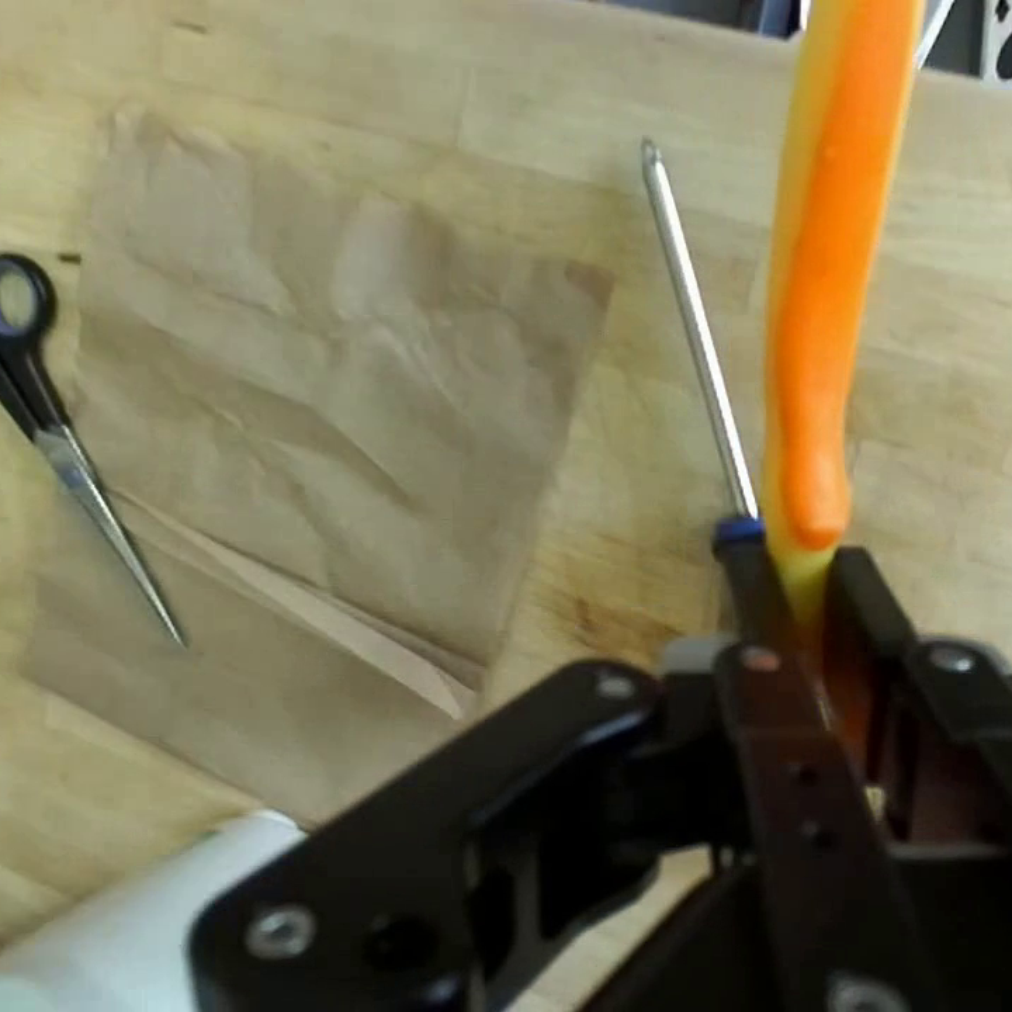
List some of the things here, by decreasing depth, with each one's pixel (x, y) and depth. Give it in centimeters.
brown paper bag: [331, 422], 31.8 cm
screwdriver: [744, 522], 27.8 cm

